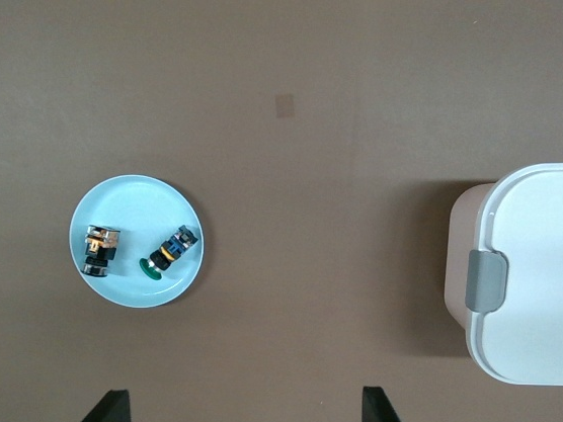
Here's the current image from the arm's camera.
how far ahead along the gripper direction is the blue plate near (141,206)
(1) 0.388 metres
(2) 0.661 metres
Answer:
1
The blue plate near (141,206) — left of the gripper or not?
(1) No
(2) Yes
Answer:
2
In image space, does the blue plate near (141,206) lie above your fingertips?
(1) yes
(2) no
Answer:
1
